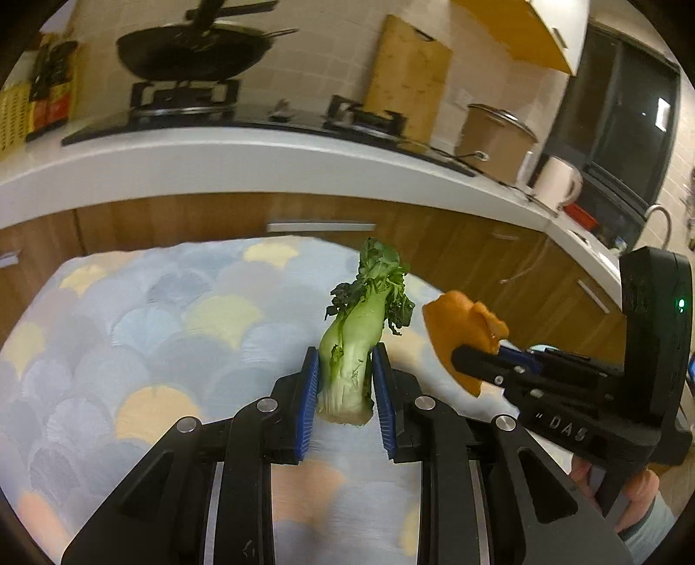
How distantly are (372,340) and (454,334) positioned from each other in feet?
0.25

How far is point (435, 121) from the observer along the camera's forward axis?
840 mm

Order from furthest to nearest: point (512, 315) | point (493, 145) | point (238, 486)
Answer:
point (512, 315), point (493, 145), point (238, 486)

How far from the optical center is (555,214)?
828 millimetres

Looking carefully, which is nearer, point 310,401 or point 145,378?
point 310,401

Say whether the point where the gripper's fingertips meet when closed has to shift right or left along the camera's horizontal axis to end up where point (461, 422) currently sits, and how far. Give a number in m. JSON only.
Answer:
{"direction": "right", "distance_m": 0.034}

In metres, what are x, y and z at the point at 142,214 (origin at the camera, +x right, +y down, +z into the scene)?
(-0.209, -0.075, 0.205)

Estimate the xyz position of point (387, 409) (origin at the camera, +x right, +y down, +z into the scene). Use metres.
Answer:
(0.013, 0.039, 0.078)

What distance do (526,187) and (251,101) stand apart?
4.032ft

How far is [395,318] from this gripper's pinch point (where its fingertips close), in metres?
0.03

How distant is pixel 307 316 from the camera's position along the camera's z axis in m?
0.22

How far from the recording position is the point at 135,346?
0.14m

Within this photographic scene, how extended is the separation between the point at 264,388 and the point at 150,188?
205 mm

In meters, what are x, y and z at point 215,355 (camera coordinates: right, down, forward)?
(-0.092, 0.047, 0.165)

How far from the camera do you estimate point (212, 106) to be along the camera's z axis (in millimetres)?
342

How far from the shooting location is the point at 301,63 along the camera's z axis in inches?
22.58

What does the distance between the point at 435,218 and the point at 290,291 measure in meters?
0.29

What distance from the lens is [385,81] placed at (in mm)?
670

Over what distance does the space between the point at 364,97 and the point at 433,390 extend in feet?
2.95

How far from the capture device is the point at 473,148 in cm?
70.8

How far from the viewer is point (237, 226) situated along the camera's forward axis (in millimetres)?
273

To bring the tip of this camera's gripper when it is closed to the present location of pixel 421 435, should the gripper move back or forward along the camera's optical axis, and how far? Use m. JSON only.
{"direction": "back", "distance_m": 0.062}

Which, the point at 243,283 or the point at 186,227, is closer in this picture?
the point at 243,283

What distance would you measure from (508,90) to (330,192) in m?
1.32

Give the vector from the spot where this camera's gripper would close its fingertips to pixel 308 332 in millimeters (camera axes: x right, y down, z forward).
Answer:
(-31, 0, 79)

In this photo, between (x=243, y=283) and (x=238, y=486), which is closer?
(x=238, y=486)

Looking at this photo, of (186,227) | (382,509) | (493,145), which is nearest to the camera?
(382,509)
